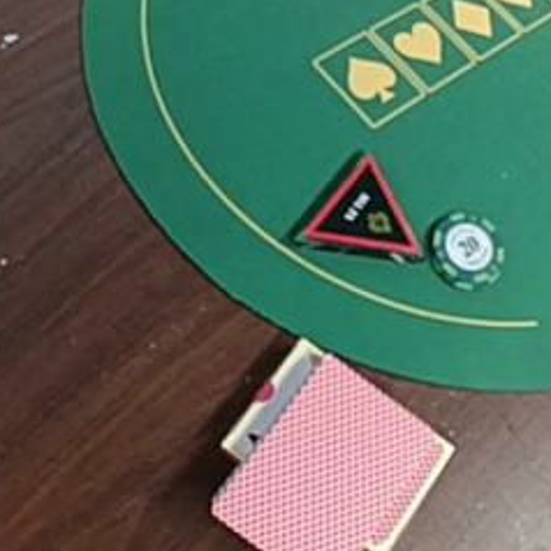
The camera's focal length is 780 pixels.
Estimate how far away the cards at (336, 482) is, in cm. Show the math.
Actual size ≈ 9.0 cm
Opposite edges: (244, 415), (401, 529)
Size in pixels = √((401 − 244)² + (529 − 415)²) = 194 px
Distance = focal length × actual size / size in pixels = 780 × 9.0 / 194 = 36.2 cm
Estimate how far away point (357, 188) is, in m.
0.411
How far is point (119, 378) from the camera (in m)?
0.364
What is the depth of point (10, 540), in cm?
32.6
